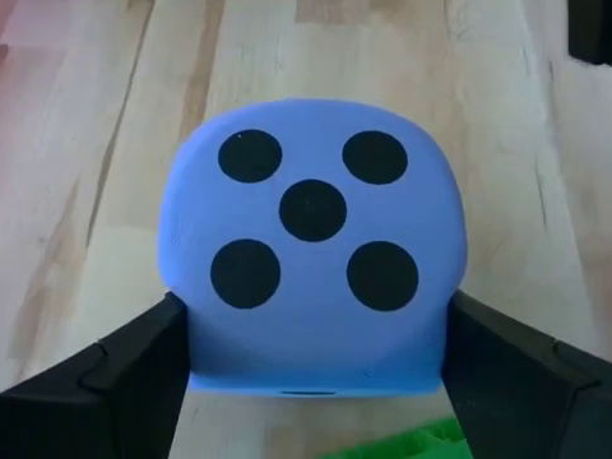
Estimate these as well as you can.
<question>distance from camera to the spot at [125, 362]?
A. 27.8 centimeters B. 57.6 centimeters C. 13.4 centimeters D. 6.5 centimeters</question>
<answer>D</answer>
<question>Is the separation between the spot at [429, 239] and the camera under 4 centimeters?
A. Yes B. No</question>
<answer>B</answer>
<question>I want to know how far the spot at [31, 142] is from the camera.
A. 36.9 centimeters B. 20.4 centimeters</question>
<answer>B</answer>
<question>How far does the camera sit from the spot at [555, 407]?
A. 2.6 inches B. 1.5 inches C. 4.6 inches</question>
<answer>A</answer>
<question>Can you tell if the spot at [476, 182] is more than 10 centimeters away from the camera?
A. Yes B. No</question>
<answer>A</answer>
